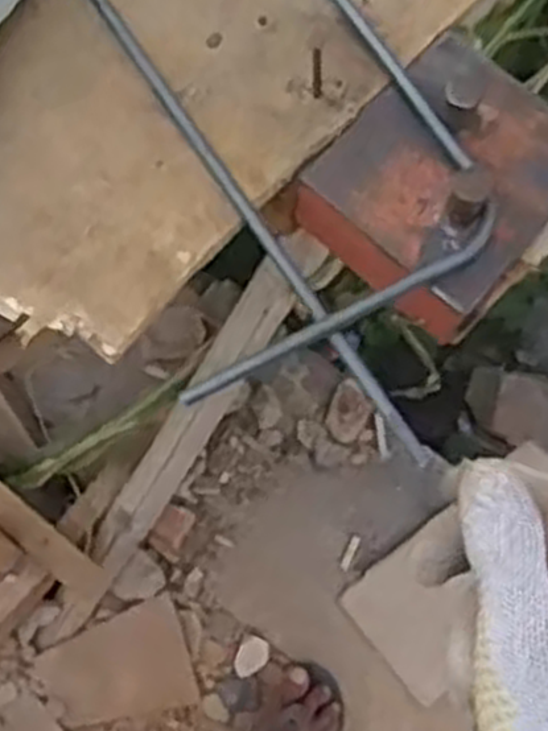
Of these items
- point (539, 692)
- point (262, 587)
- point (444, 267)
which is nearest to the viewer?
point (539, 692)

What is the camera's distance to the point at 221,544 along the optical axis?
140.5cm

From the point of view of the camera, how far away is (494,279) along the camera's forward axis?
44.3cm

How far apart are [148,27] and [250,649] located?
3.439 ft

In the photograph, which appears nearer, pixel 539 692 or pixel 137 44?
pixel 539 692

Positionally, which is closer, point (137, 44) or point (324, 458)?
point (137, 44)

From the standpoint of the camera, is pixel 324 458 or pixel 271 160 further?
pixel 324 458

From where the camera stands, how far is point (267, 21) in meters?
0.467

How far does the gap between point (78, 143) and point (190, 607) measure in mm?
1017

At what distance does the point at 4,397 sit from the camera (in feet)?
4.488

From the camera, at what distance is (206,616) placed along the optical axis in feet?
4.551

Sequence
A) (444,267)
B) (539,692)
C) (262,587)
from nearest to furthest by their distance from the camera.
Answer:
(539,692) → (444,267) → (262,587)

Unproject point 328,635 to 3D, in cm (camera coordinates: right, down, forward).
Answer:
(6.7, 33.8, 138.1)

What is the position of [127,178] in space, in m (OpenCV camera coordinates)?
(-0.063, -0.081, 0.451)

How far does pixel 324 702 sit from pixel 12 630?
39.1cm

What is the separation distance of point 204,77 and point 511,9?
691mm

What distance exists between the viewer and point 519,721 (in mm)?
370

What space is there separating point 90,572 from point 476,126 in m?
0.988

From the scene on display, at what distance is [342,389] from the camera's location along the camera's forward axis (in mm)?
1417

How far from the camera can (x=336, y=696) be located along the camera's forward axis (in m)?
1.339

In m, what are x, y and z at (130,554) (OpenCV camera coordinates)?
(-0.184, 0.239, 1.371)

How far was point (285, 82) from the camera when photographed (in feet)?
1.506

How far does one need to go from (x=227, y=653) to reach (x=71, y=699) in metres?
0.202
